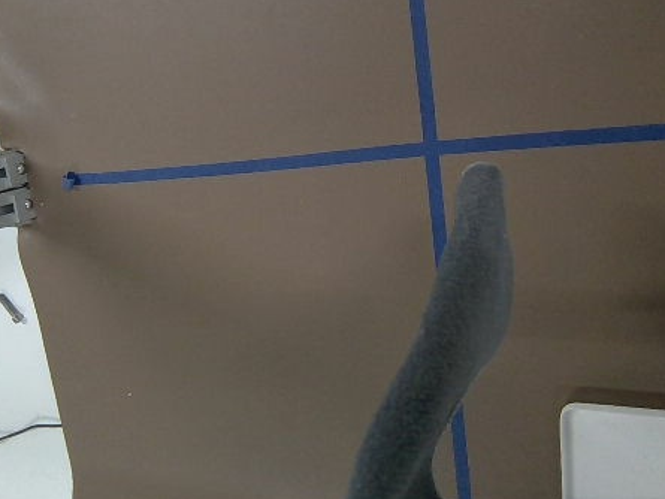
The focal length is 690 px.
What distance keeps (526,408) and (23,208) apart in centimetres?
45.4

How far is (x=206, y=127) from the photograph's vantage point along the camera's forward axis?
1.771ft

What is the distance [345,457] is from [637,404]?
0.228 m

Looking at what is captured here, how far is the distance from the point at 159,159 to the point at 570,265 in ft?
1.075

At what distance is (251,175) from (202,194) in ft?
0.163

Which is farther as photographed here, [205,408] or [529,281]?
[205,408]

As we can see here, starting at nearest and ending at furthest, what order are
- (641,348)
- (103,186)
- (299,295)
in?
(641,348), (299,295), (103,186)

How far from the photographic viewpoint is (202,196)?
560 millimetres

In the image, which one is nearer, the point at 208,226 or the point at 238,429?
the point at 208,226

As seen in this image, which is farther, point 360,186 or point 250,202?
point 250,202

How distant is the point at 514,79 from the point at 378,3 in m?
0.106

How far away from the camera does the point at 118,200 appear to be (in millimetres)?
591

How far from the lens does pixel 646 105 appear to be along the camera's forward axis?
42.7 centimetres

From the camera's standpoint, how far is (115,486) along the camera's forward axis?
2.261 ft

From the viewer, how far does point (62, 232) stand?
2.044 ft

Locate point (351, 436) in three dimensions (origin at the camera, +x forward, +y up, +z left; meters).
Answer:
(0.573, -0.152, -0.015)

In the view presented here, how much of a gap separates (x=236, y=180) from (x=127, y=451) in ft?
1.000

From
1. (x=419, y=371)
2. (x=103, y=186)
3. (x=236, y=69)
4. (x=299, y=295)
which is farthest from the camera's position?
(x=103, y=186)

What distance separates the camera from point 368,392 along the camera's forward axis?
555 mm

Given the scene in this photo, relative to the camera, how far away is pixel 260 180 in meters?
0.537

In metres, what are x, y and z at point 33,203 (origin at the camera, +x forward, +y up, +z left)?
(0.622, 0.042, 0.274)

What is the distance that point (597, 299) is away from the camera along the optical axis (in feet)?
1.547

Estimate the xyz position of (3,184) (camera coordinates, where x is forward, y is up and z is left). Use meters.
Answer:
(0.591, 0.057, 0.288)
